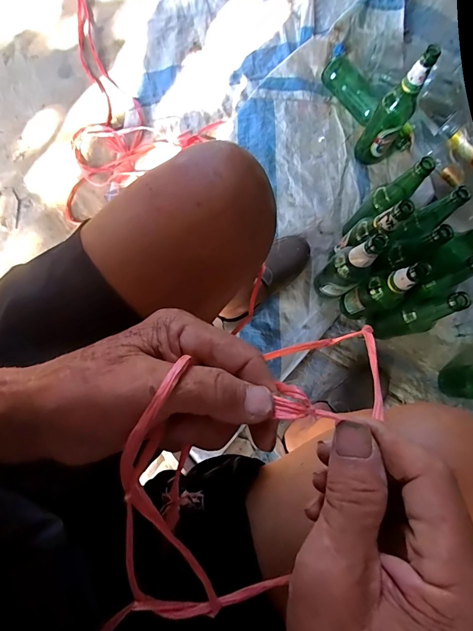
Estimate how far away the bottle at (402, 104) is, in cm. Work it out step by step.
Opposite edges: (430, 44), (367, 165)
Actual size ≈ 27.6 cm
Size in the image = √((430 - 367)² + (165 - 44)²) = 136 px
Focal length ≈ 350 px
Depth = focal length · actual size / size in the image = 350 · 27.6 / 136 = 71.0 cm
